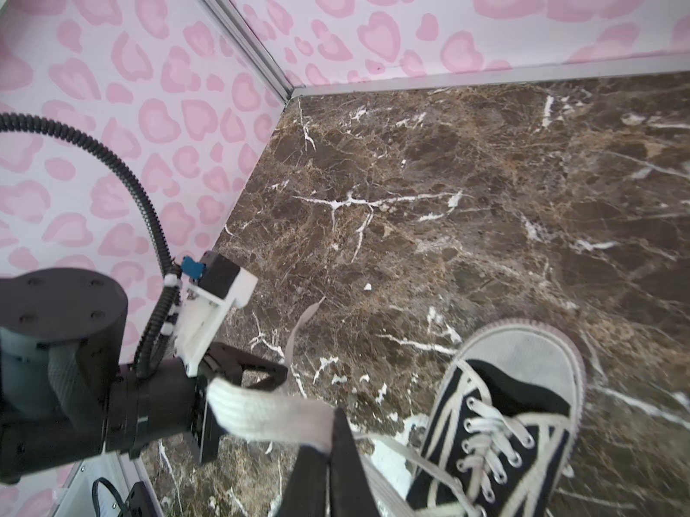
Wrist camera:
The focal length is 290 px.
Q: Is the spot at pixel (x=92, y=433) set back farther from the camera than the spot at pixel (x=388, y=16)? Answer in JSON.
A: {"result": false}
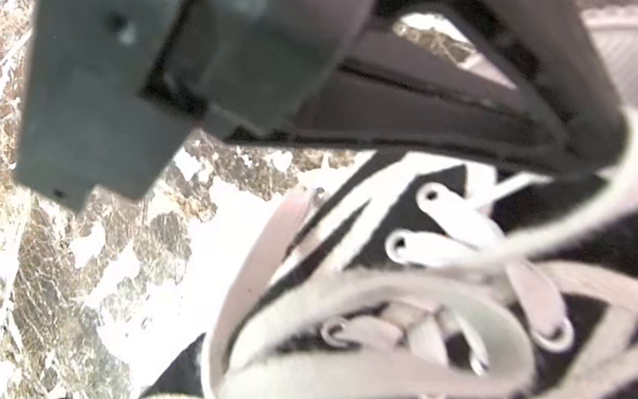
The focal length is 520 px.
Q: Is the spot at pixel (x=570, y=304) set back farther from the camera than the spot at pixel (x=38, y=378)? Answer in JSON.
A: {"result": false}
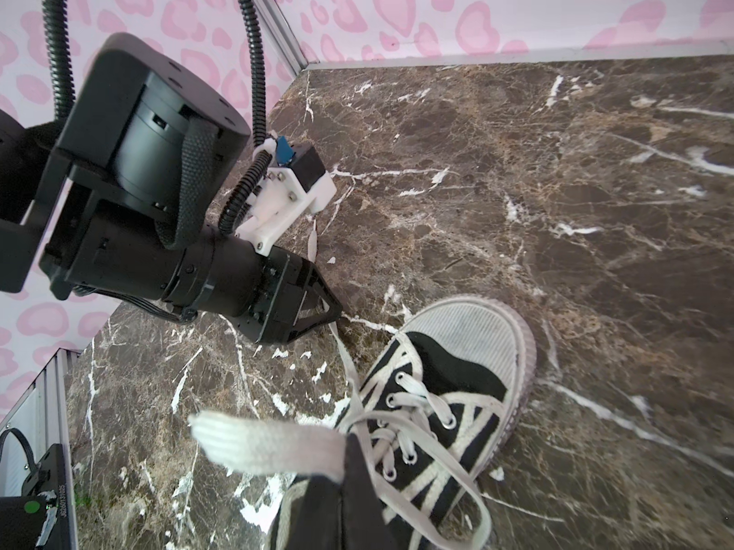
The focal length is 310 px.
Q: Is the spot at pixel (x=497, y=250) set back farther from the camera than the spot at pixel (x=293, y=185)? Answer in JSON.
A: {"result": true}
